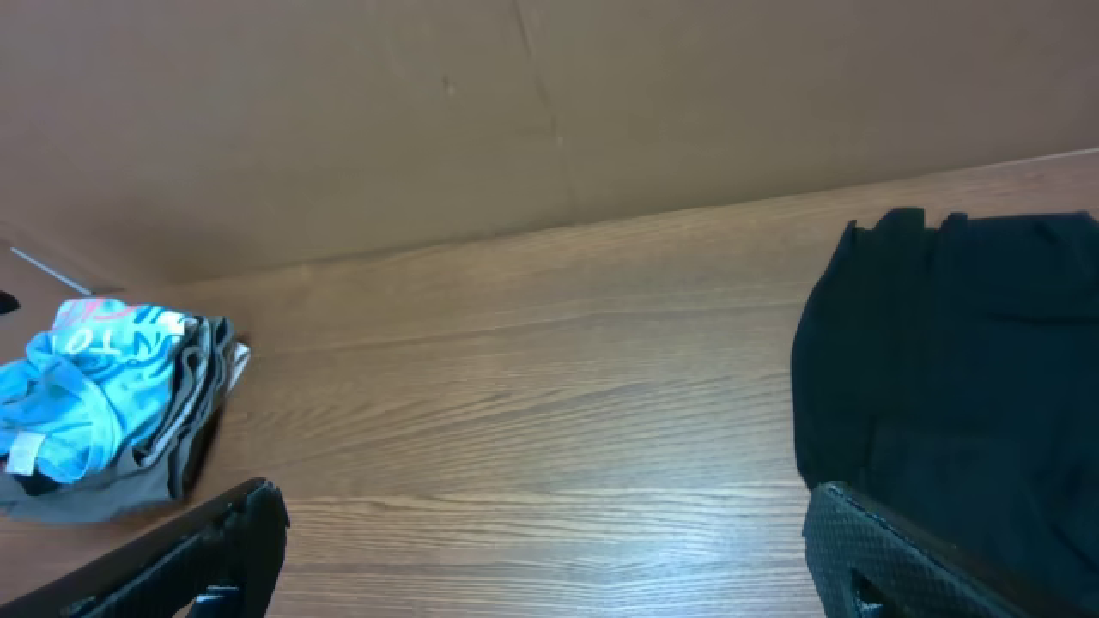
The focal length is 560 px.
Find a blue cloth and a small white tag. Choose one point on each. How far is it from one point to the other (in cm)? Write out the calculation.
Blue cloth: pixel (86, 393), depth ≈ 66.5 cm
Small white tag: pixel (28, 440), depth ≈ 63.8 cm
Offset across the image ≈ 6.6 cm
Depth offset = 66.5 − 63.8 = 2.7 cm
Total distance = √(offset across the image² + depth offset²) = √(6.6² + 2.7²) = 7.1 cm
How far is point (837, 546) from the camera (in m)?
0.085
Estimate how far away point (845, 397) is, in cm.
57.3
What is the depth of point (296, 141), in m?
0.693
